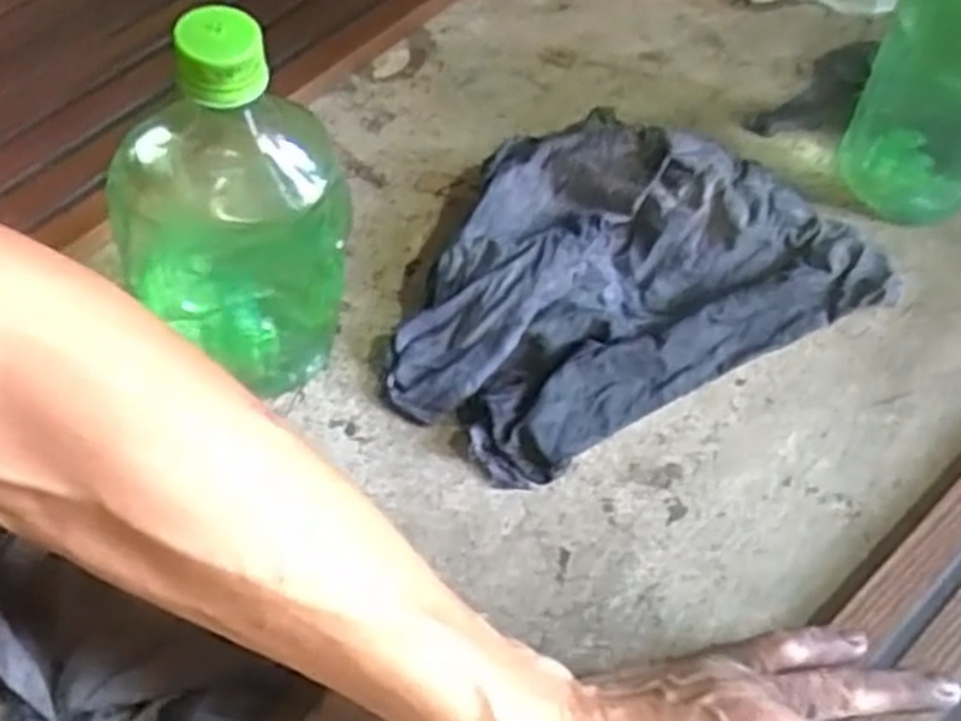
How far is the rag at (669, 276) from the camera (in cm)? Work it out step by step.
Endpoints: (388, 403), (790, 185)
True size ≈ 23.7 cm
Size in the image = √((790 − 388)² + (403 − 185)²) = 457 px
Focal length ≈ 930 px
Distance from the camera = focal length × true size ÷ size in the image = 930 × 23.7 ÷ 457 = 48.2 cm
